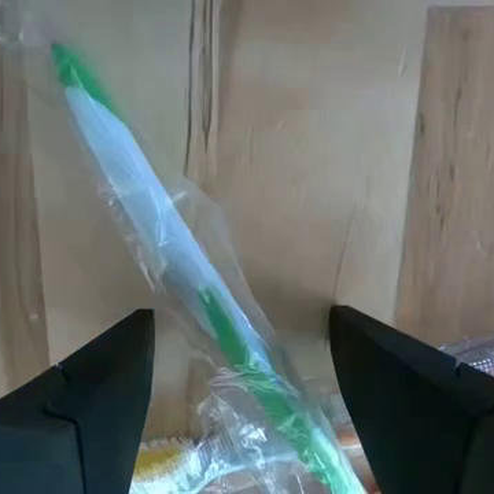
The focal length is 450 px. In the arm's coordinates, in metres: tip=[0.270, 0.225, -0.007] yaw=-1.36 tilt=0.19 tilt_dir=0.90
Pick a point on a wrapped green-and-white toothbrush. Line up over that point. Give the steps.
Wrapped green-and-white toothbrush: at (158, 247)
Spot straight below the gripper: (251, 322)
Gap right in the image: about -0.023 m
Gap up in the image: about 0.018 m
Image right, in the arm's axes = (cos(yaw), sin(yaw)) = (cos(-1.36), sin(-1.36)) = (0.209, -0.978)
Image up, in the arm's axes = (-sin(yaw), cos(yaw)) = (0.978, 0.209)
Move = gap right * image right + gap up * image up = -0.023 * (0.209, -0.978) + 0.018 * (0.978, 0.209) = (0.013, 0.026) m
Goal = tip + move = (0.270, 0.225) + (0.013, 0.026) = (0.283, 0.251) m
Distance to move = sqrt(0.013^2 + 0.026^2) = 0.029 m
Lined up to begin with (within 0.02 m)? 0.029 >= 0.02, so no
